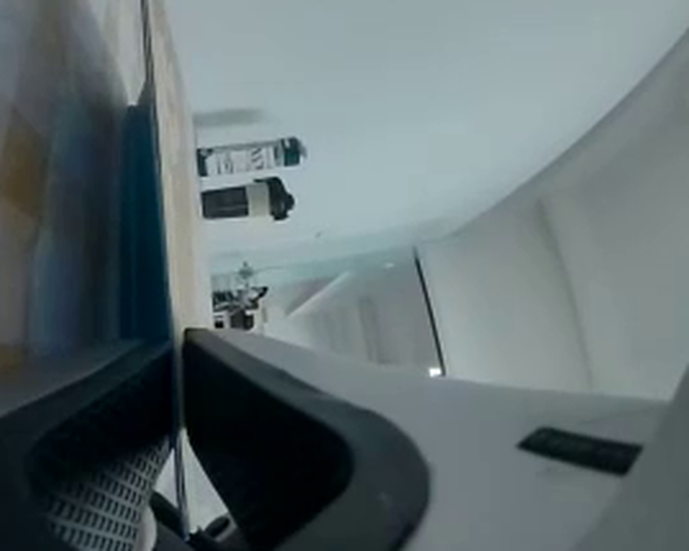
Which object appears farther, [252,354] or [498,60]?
[498,60]

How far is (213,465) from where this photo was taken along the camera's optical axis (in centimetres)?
10.3

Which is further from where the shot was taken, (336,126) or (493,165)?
(493,165)

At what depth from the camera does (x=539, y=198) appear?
3.363m

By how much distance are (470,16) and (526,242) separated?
2.942 meters

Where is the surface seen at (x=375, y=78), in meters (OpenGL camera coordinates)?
(0.094, 0.434, -0.836)

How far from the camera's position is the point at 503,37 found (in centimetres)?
81.7

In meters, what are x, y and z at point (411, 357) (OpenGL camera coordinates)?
(0.572, -0.699, -3.641)

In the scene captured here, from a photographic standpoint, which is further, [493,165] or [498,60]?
[493,165]

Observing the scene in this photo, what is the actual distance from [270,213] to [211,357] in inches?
32.20

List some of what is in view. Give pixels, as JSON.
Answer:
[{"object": "notebook", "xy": [154, 172]}]

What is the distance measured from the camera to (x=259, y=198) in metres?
0.876

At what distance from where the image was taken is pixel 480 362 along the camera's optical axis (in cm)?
326.8

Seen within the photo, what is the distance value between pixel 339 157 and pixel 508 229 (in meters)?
2.532

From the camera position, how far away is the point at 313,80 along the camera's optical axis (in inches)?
30.77

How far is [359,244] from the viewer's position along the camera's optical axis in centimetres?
260.6

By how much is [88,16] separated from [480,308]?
338.5cm

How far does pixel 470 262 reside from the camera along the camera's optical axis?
329.3 centimetres
